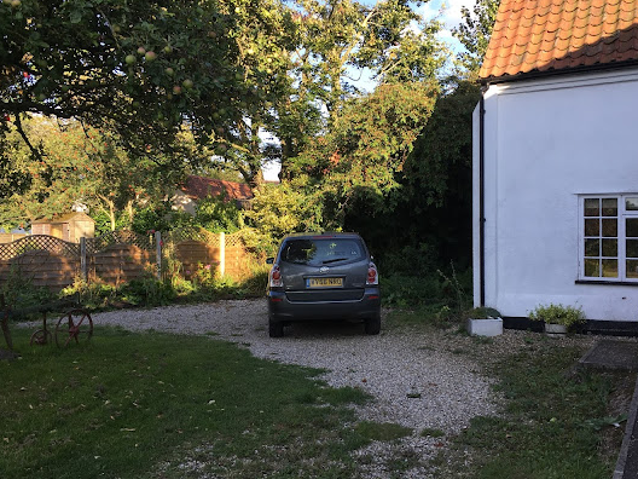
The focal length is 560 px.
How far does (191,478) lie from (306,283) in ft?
16.8

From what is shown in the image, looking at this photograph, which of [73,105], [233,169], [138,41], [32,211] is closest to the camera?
[138,41]

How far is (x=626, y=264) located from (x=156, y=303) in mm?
10038

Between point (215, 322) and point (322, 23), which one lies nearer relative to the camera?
point (215, 322)

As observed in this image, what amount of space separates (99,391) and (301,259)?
162 inches

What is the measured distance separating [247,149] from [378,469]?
35.5 feet

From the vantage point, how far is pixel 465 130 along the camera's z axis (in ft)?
44.0

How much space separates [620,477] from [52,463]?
3.83 m

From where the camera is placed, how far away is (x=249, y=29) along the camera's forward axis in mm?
13699

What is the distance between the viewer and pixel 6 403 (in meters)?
5.20

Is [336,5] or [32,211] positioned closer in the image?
[336,5]

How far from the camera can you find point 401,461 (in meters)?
4.24

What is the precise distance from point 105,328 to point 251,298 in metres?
5.35

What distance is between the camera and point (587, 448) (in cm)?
421

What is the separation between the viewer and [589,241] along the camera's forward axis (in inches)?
351

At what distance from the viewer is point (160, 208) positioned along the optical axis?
23.1 m

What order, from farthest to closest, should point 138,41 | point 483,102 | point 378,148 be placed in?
1. point 378,148
2. point 483,102
3. point 138,41

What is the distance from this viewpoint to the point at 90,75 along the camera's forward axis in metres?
5.36

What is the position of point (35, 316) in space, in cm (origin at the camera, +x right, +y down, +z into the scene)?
(-568, 153, 1151)

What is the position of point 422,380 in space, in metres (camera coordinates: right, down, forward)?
(1.23, 1.67, 6.63)

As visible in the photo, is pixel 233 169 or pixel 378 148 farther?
pixel 233 169

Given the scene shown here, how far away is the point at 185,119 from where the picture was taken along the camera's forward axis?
5102 millimetres

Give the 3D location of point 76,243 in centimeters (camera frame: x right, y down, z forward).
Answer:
(-582, 9, 1370)
